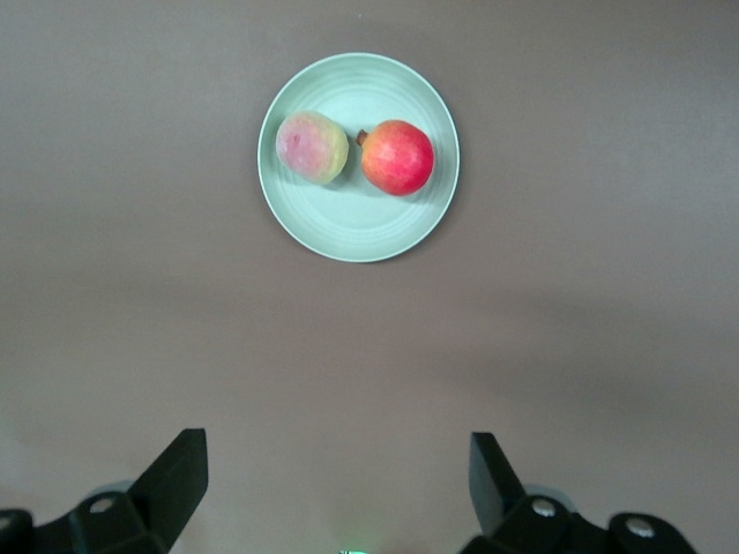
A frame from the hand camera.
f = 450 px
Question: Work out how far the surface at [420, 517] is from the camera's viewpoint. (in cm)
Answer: 63.5 cm

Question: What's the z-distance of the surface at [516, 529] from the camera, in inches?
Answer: 3.8 in

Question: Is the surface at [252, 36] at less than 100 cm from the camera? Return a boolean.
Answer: true

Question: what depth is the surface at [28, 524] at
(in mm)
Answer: 107 mm

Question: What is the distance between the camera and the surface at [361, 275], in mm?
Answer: 558 mm

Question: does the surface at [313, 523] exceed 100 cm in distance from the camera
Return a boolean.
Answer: false

